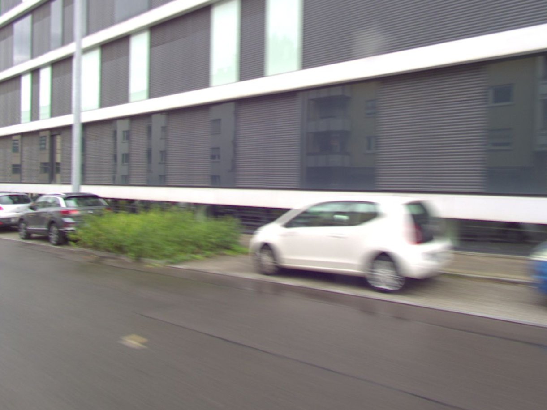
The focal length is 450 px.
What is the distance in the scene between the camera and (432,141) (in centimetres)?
1117

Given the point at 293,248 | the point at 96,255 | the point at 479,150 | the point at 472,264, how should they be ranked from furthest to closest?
the point at 96,255 > the point at 479,150 > the point at 472,264 > the point at 293,248

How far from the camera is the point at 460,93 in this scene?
10.7 metres

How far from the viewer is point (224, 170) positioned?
1594 cm

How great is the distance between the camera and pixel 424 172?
11.4 meters

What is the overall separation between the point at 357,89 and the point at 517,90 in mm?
4091

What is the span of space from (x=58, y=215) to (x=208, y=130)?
5.93 m

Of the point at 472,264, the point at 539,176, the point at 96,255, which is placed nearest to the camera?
the point at 472,264

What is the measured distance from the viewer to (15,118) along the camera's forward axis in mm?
28120

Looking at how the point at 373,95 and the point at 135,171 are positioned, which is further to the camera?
the point at 135,171

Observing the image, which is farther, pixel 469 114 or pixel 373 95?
pixel 373 95

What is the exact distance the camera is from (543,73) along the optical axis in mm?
9627

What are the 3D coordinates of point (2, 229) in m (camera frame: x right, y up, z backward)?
(-10.52, -0.93, -17.18)

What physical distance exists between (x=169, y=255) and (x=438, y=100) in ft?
24.5

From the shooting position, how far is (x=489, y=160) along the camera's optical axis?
10.4 m

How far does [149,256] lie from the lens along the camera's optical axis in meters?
10.2

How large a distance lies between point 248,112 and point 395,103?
208 inches

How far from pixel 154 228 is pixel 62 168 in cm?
1554

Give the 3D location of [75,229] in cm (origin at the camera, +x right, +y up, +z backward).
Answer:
(-540, -64, -1214)

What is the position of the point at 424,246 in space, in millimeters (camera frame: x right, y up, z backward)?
(2254, -608, -6754)

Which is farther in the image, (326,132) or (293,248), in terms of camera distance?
(326,132)

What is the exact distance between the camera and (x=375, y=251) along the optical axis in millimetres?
6919

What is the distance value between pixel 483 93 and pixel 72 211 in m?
11.6
